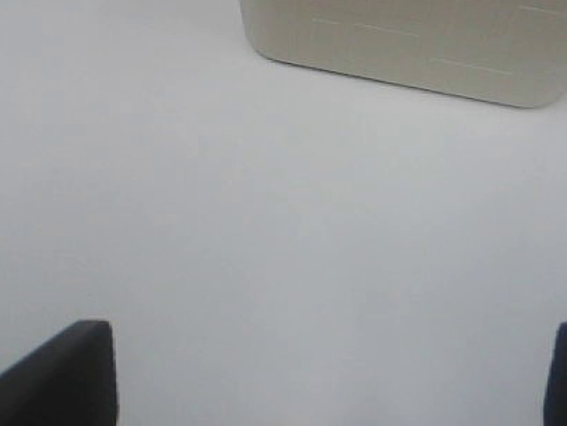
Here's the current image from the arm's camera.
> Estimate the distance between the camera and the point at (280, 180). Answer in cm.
Approximately 35 cm
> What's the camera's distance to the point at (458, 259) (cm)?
Approximately 33 cm
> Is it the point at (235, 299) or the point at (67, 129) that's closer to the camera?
The point at (235, 299)
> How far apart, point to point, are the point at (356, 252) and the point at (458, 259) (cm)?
Approximately 5 cm
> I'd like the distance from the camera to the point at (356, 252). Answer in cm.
Approximately 33 cm
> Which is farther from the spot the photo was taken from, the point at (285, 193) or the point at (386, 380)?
The point at (285, 193)
